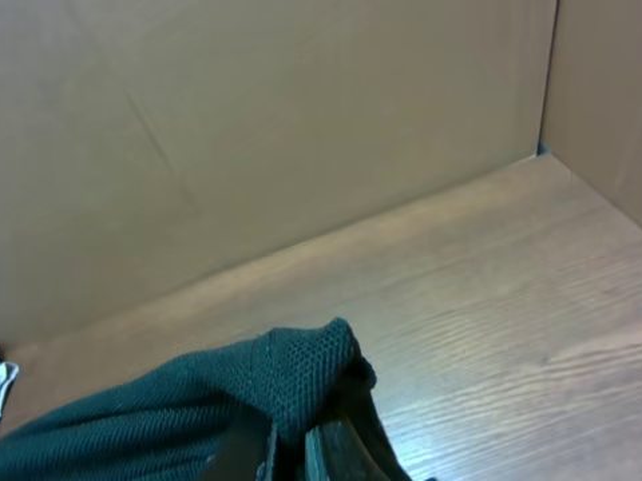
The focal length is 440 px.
**which of the point at (518, 271) and the point at (3, 167) does the camera see from farther away**
The point at (518, 271) is the farther one.

**Let me know the depth of the point at (601, 374).**
Close to 59.1 centimeters.

**How far is the point at (503, 281) to the point at (518, 271)?**
approx 3.0 centimeters

**Give me the depth of the point at (503, 281).**
The point at (503, 281) sits about 71.6 centimeters away.

**If you measured from the camera, would the point at (123, 124) or the point at (567, 34) be closer?**
Pretty sure it's the point at (123, 124).

**depth from camera for the point at (500, 416)**
Maybe 58.3 centimeters.

